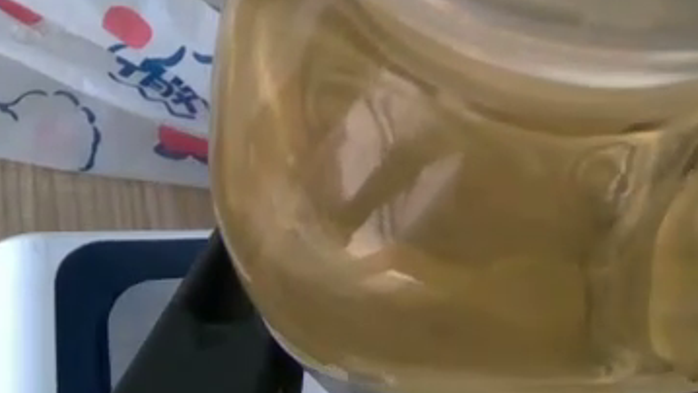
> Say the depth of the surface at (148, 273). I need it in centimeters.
15.8 centimeters
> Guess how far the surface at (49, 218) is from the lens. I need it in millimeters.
228 millimeters
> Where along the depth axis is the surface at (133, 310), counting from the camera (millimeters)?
152 millimeters
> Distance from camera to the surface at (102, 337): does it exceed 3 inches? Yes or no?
yes
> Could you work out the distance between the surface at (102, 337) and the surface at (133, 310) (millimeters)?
10 millimeters
